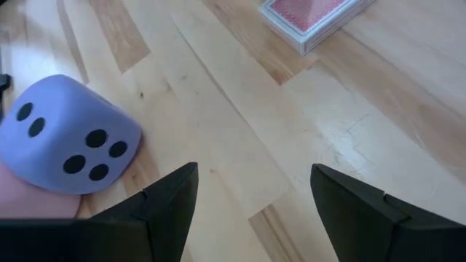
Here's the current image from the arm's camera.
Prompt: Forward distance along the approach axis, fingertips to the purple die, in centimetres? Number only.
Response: 6.8

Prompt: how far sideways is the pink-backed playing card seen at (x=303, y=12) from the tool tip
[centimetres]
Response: right: 6.0

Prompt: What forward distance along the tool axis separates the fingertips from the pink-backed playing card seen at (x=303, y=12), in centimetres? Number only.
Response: 17.0

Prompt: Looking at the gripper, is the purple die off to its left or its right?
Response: left

